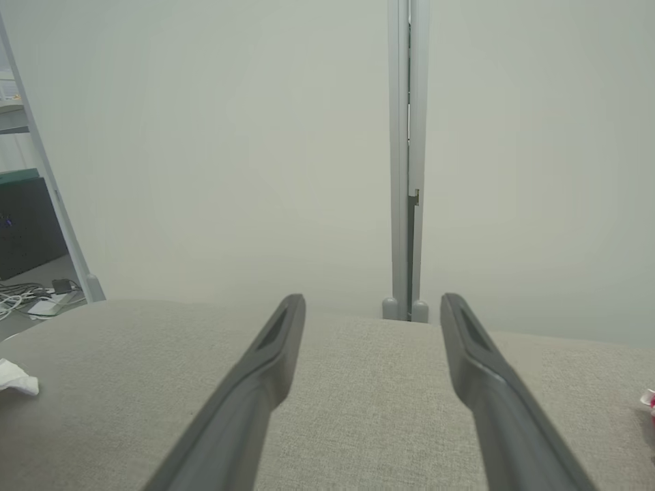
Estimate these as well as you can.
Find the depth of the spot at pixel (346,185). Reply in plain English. About 76.8 cm from the camera.
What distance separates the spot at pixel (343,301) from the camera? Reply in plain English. That's 87.0 cm.
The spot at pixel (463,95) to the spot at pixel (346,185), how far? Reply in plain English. It comes to 29.5 cm.
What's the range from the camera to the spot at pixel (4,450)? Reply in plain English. 31.5 cm, roughly.
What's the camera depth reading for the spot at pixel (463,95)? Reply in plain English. 62.4 cm, roughly.
